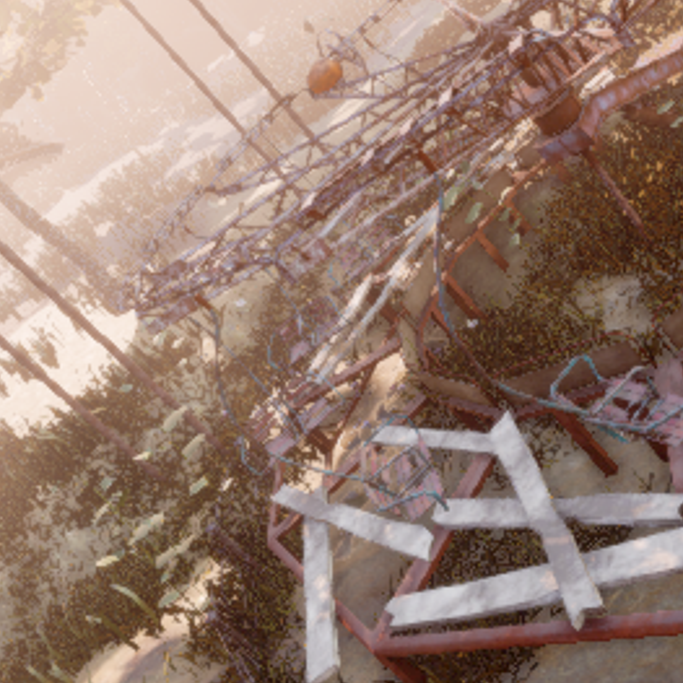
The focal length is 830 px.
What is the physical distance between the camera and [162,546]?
51.5 feet

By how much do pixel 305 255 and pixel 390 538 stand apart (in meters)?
3.59

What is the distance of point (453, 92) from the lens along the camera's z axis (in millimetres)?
4865

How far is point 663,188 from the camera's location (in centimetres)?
1073

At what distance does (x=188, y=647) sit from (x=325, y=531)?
386 centimetres

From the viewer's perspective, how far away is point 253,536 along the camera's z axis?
12255mm

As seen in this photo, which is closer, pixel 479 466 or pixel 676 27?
pixel 479 466

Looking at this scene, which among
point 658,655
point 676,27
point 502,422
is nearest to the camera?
point 658,655

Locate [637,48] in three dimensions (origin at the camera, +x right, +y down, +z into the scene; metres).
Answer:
(5.72, -5.64, 15.39)

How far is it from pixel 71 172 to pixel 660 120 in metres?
52.9

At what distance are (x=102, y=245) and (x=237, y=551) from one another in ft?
98.7

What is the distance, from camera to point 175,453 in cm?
1785

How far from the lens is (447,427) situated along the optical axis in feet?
35.1

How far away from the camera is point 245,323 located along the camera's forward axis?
67.5ft

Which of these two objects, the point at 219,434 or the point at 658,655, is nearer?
the point at 658,655

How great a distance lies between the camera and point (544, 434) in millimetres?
9760

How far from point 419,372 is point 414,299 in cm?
245

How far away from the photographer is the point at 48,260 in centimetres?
3873

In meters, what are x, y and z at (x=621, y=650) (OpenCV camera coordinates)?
(2.31, 2.51, 6.71)

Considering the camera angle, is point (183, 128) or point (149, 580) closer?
point (149, 580)

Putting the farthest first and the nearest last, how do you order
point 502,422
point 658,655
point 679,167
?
point 679,167 > point 502,422 > point 658,655

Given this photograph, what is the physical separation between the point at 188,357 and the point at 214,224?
1431cm

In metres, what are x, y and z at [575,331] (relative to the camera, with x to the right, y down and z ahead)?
(3.01, -0.14, 10.40)
